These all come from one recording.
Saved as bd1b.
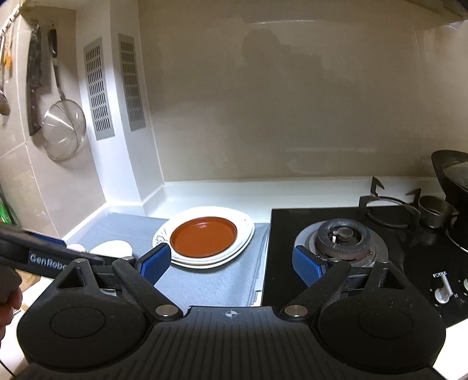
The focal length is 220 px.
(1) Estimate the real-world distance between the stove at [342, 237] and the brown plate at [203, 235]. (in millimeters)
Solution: ~295 millimetres
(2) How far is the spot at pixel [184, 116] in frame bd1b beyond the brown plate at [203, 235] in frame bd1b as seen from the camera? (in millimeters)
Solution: ~131 millimetres
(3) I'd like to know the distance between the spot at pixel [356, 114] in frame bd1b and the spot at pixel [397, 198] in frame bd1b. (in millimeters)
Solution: ~281 millimetres
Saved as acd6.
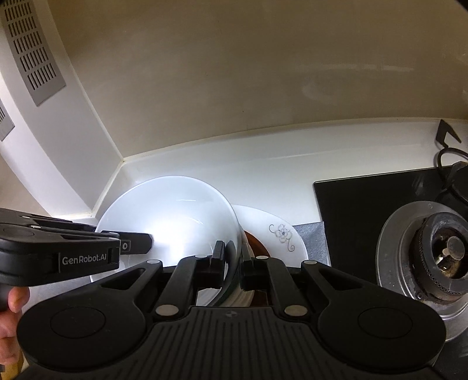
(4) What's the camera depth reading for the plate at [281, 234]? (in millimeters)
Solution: ~241 millimetres
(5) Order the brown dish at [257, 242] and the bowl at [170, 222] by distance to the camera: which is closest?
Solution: The bowl
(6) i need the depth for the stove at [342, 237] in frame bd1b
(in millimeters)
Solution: ~375 millimetres
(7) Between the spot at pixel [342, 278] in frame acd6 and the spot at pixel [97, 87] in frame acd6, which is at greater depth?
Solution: The spot at pixel [97, 87] in frame acd6
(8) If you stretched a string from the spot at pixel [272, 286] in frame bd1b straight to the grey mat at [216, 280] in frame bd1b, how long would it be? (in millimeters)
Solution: ~101 millimetres
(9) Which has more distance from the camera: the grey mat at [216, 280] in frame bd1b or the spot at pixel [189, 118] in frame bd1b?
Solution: The spot at pixel [189, 118] in frame bd1b
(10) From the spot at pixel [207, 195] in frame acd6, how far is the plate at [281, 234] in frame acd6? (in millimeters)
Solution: ~121 millimetres
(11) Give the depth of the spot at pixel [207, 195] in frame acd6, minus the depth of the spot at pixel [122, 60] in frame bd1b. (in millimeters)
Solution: -312 millimetres
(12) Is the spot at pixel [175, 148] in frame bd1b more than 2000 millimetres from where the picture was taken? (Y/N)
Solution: N
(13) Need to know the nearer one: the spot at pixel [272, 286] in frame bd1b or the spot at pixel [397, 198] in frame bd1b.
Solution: The spot at pixel [272, 286] in frame bd1b
